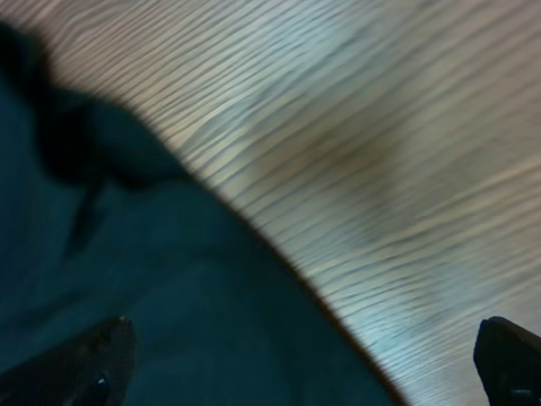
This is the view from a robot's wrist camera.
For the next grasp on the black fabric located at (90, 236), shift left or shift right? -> It's left for the black fabric located at (90, 236).
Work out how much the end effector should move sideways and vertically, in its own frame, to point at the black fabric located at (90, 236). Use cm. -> Go 15.1 cm left and 5.7 cm down.
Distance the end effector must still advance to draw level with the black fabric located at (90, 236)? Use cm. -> I'd say 14.8 cm.
